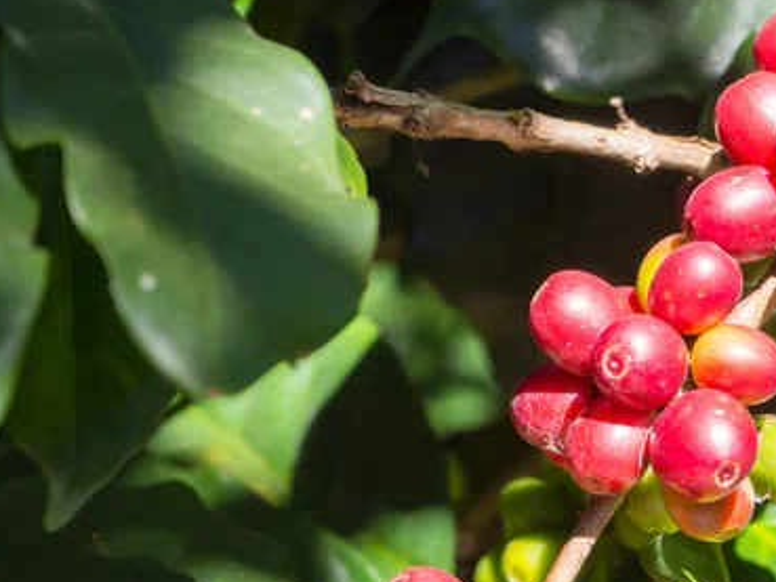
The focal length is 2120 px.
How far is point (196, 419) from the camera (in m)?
0.39
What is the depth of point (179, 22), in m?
0.27
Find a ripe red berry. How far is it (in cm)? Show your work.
Location: (703, 444)
Opposite edges: (678, 490), (732, 398)
Span in the image = √((732 - 678)² + (490 - 398)²) = 107 px
Real span ≈ 1.4 cm
Distance from the camera = focal length × real span / span in the image = 2120 × 1.4 / 107 = 27.7 cm
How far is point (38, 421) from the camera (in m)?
0.27
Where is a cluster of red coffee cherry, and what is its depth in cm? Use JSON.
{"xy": [751, 223], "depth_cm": 29.7}
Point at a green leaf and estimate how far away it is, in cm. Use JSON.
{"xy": [181, 158], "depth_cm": 24.9}
